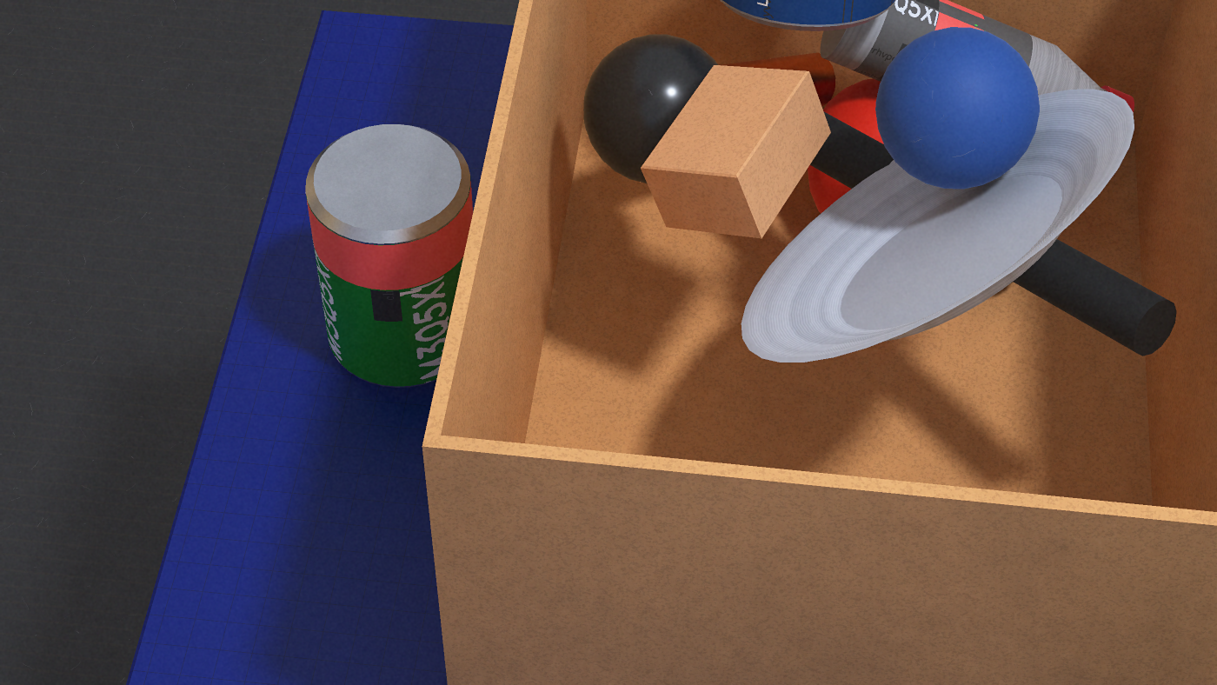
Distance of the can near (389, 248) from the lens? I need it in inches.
37.2
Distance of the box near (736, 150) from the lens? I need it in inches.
34.7
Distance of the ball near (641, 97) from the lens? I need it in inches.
36.5
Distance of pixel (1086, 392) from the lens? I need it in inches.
40.3
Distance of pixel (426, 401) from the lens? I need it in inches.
40.2
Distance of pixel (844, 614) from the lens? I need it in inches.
30.7
